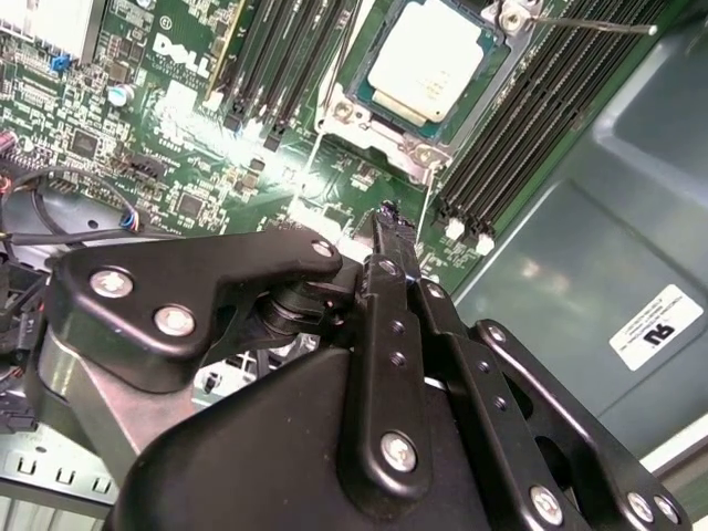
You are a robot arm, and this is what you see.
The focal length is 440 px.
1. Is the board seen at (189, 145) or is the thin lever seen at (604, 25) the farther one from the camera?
The board
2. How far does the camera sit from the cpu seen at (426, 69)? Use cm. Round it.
Approximately 20 cm
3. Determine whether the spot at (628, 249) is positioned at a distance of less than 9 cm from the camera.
Nope
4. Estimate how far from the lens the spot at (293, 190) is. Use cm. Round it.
Approximately 24 cm
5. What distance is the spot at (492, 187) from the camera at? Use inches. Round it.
Approximately 9 in
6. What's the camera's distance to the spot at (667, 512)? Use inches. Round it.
Approximately 3 in
